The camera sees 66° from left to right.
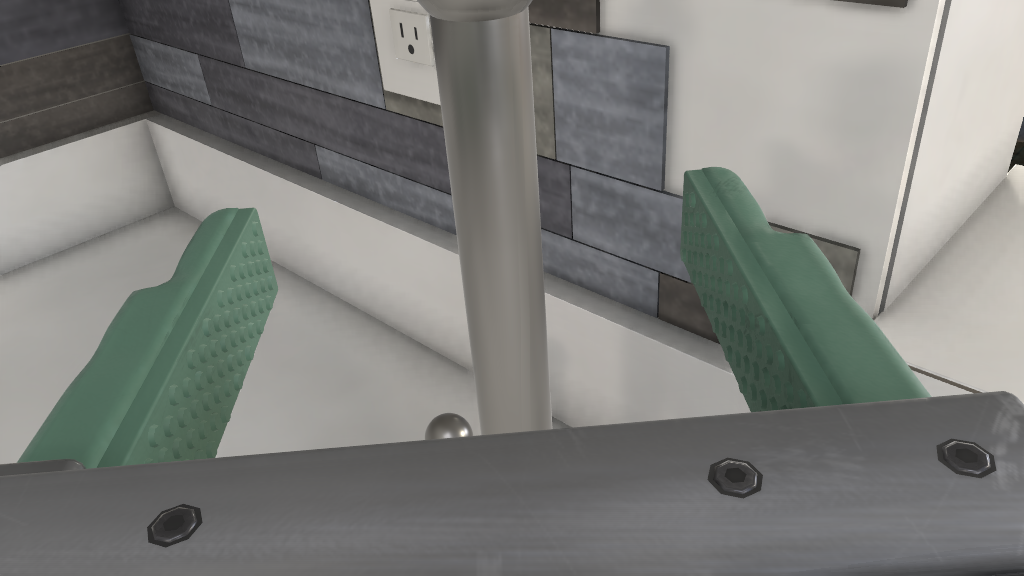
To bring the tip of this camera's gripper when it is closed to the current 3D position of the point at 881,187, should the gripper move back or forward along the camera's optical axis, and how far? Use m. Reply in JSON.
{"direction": "forward", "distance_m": 0.159}

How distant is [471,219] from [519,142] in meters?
0.023

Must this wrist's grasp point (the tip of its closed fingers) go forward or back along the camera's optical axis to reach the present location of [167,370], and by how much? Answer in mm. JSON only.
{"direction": "back", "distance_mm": 50}

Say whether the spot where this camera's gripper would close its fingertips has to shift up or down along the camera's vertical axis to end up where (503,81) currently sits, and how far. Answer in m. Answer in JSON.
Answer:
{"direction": "up", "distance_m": 0.034}

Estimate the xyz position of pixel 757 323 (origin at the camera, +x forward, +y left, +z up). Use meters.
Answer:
(0.116, -0.036, -0.005)

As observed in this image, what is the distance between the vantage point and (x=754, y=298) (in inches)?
4.67

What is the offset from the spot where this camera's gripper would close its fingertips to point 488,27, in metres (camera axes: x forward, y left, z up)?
(0.005, -0.003, 0.043)

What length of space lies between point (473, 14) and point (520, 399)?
0.348 ft

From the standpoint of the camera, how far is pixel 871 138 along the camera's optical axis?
1.039 feet

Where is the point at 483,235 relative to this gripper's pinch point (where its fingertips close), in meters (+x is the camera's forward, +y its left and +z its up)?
(0.032, -0.001, 0.001)

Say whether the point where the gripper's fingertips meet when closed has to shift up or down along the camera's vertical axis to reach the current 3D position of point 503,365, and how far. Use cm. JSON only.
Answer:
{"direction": "down", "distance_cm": 3.3}

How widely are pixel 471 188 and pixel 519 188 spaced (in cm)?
1.1

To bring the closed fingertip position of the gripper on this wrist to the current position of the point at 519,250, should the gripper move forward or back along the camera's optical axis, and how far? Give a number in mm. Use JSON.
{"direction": "forward", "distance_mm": 35}

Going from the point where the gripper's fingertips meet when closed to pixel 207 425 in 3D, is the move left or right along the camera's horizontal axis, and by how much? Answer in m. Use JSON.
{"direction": "left", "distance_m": 0.039}

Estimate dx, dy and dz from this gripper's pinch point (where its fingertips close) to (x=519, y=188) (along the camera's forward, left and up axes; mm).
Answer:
(27, -9, 12)

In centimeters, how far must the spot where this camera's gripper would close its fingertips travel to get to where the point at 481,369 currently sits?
6.7

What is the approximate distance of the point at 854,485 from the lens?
0.227 ft

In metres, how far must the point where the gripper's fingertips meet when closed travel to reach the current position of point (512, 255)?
0.036

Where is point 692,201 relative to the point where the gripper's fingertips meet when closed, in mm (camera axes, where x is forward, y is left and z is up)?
(-13, -42, 5)

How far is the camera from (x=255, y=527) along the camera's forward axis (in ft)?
0.230
